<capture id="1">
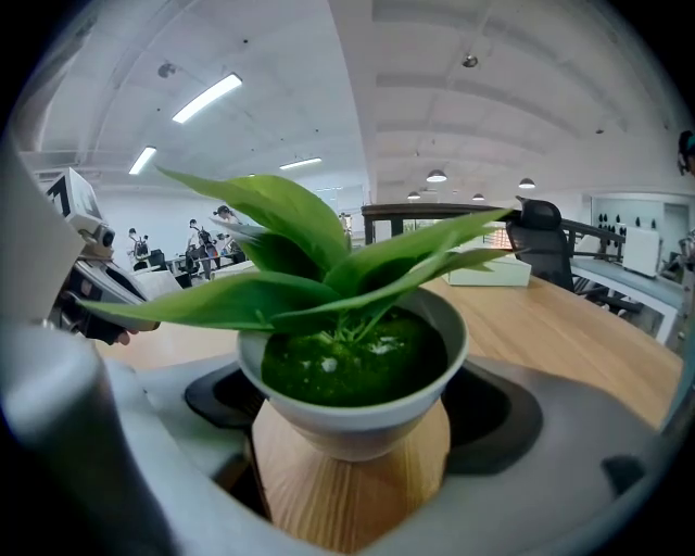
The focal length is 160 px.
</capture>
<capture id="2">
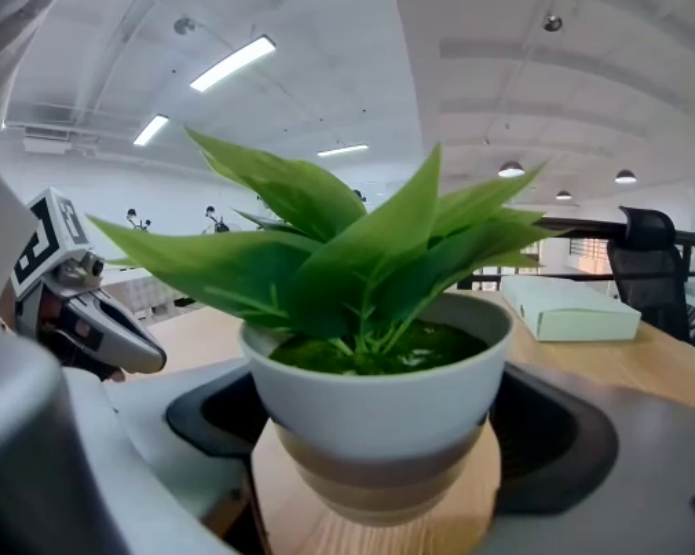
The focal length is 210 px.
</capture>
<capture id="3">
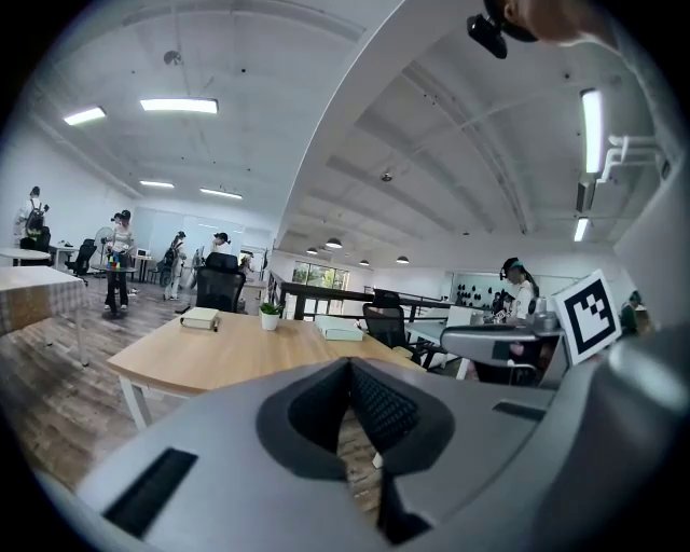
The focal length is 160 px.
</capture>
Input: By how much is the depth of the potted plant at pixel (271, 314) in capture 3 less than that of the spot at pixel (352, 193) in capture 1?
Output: 4.16m.
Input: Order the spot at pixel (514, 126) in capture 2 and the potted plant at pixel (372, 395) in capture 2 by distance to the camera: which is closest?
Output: The potted plant at pixel (372, 395) in capture 2.
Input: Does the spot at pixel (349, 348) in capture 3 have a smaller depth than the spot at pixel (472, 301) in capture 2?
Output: No.
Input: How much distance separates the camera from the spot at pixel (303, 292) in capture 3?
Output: Approx. 1.28m.
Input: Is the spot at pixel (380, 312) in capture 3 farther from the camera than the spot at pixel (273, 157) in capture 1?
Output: No.
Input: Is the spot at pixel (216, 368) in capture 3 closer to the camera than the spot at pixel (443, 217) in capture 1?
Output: Yes.
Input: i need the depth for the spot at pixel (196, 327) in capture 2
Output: Approx. 0.45m.
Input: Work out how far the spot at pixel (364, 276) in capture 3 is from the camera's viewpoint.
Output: Approx. 7.03m.
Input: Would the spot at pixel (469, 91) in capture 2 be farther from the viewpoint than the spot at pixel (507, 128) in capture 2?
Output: No.
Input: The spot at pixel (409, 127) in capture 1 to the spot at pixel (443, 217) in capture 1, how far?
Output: Approx. 4.08m.
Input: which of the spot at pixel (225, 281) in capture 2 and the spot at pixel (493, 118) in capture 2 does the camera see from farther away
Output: The spot at pixel (493, 118) in capture 2.
